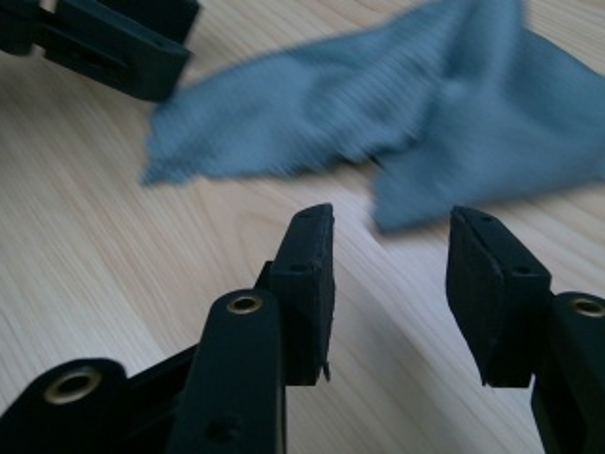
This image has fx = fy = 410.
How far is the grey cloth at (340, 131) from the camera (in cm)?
17.0
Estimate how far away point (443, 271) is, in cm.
14.1
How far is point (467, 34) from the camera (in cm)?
17.6
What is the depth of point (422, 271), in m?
0.141
